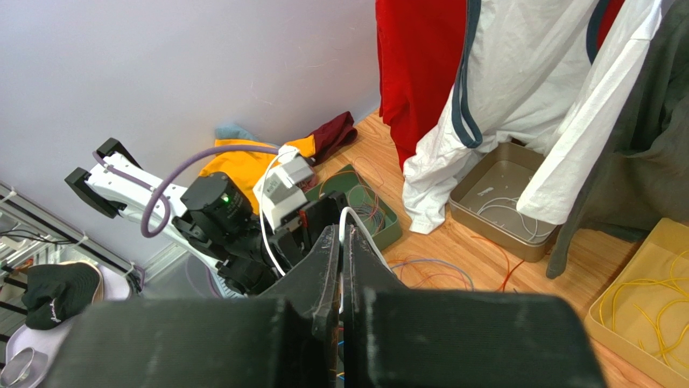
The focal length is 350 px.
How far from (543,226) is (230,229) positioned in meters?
0.538

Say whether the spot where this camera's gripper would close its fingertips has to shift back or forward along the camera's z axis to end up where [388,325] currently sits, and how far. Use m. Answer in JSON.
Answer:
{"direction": "back", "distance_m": 0.117}

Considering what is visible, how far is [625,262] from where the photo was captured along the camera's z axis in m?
0.545

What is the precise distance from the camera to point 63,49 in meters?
0.601

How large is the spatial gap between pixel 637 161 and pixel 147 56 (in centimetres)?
79.7

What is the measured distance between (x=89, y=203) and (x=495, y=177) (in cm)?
73.9

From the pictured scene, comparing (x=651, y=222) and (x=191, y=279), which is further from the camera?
(x=191, y=279)

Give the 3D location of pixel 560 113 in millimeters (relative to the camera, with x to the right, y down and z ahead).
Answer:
(392, -141, 614)

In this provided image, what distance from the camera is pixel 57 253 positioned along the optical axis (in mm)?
1049

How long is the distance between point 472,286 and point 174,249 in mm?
714

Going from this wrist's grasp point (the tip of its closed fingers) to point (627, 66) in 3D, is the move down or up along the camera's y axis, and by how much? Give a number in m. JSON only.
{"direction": "up", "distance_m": 0.125}

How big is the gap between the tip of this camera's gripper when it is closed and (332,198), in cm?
25.1

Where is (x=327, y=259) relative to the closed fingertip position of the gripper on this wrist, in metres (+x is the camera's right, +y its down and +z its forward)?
(-0.003, 0.002, -0.048)

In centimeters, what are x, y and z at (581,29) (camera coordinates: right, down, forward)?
(38.0, -25.6, 54.0)

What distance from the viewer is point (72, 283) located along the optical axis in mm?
869

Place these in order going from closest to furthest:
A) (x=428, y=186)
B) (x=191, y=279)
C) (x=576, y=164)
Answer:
(x=576, y=164) < (x=428, y=186) < (x=191, y=279)

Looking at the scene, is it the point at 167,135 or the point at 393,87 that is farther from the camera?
the point at 167,135

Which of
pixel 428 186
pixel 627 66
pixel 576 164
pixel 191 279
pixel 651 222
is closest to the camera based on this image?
pixel 627 66

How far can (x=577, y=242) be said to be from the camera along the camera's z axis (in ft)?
1.923

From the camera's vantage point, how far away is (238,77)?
2.598 ft

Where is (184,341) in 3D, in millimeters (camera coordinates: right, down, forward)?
(-14, 14, 32)

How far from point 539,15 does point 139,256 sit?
3.136 feet

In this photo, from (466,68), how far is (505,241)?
0.303 meters

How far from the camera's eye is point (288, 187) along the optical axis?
35.0cm

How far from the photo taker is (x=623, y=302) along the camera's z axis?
511mm

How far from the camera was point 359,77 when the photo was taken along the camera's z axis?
3.210 ft
